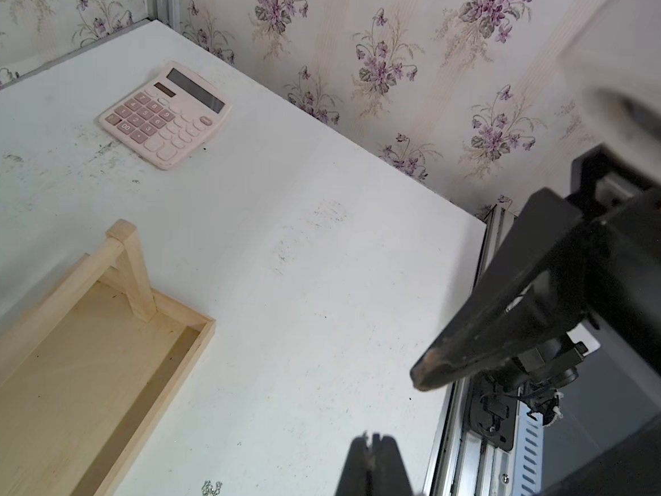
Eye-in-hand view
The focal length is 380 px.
The pink calculator measures 149 mm across.
From the lens, the pink calculator is about 557 mm away.
